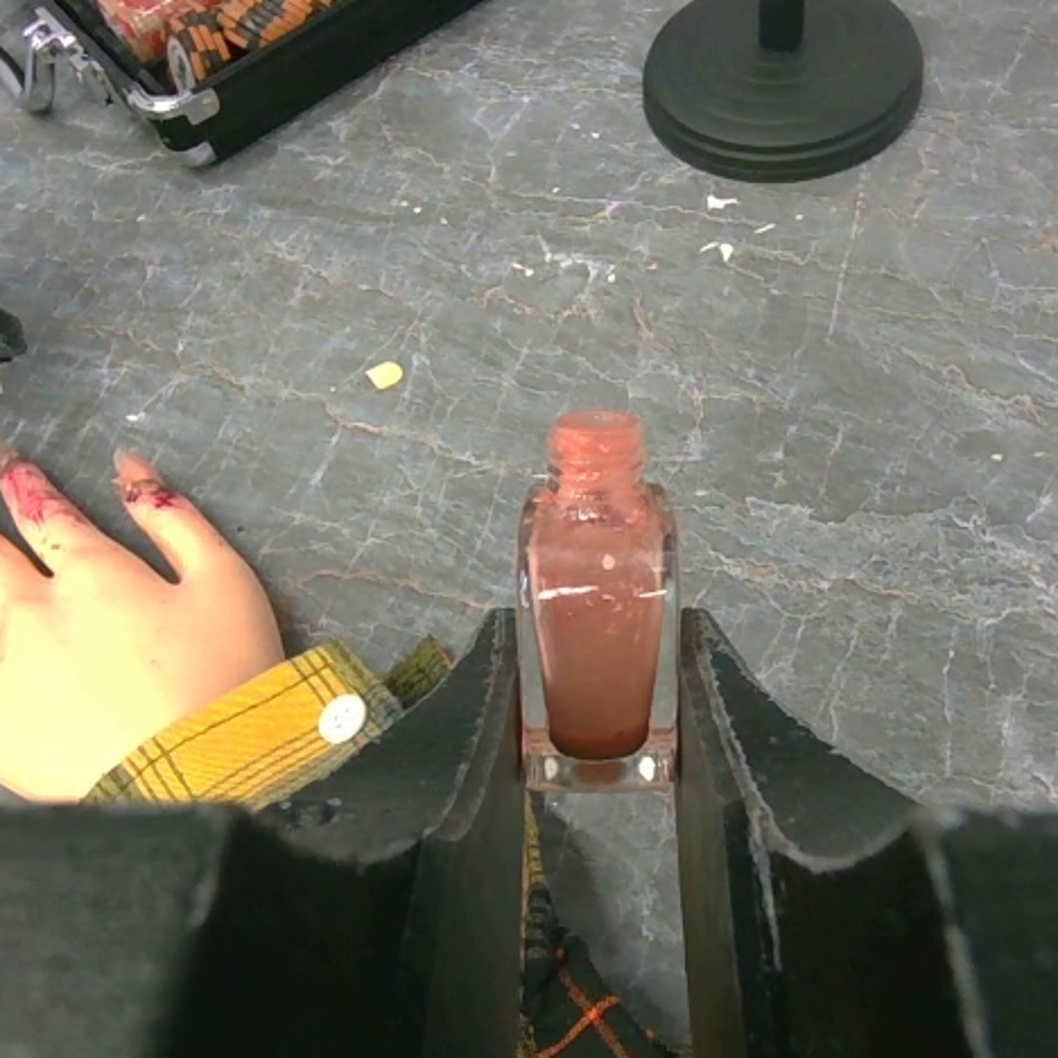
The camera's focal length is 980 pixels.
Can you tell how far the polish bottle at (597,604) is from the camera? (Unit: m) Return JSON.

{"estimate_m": 0.118}

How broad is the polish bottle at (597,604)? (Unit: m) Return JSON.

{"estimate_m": 0.019}

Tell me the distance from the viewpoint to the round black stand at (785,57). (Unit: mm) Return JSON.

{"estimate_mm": 374}

